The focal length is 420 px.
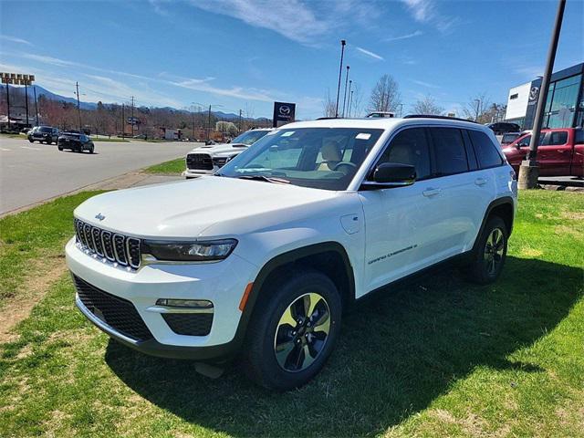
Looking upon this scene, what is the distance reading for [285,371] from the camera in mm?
2787

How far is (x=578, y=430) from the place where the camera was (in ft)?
8.59

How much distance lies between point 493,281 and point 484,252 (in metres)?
0.49

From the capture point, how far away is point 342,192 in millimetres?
3146

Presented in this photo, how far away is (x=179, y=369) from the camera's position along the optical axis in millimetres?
3133

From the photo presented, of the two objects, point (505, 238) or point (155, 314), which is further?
point (505, 238)

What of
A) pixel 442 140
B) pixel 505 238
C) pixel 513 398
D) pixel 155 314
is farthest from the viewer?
pixel 505 238

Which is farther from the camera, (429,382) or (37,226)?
(37,226)

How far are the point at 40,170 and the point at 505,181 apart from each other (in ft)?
60.9

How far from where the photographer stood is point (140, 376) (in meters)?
3.04

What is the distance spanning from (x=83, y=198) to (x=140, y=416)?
8.91 m

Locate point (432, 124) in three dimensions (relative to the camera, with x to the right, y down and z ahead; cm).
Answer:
(140, -94, 421)

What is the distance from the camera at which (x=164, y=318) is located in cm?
244

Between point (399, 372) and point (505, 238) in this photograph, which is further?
point (505, 238)

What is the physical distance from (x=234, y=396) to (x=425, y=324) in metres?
2.01

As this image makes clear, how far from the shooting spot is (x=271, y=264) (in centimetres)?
254

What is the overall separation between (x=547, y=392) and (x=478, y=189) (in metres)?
2.26

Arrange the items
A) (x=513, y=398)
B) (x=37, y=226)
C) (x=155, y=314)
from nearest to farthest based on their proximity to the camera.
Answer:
1. (x=155, y=314)
2. (x=513, y=398)
3. (x=37, y=226)

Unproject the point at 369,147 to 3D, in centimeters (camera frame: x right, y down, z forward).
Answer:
(64, -59, 352)

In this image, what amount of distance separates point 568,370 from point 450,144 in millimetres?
2303

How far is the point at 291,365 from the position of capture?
2887 millimetres

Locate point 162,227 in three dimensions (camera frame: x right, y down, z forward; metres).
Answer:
(-0.74, 0.05, 2.43)

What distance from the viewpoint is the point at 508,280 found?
5309 millimetres
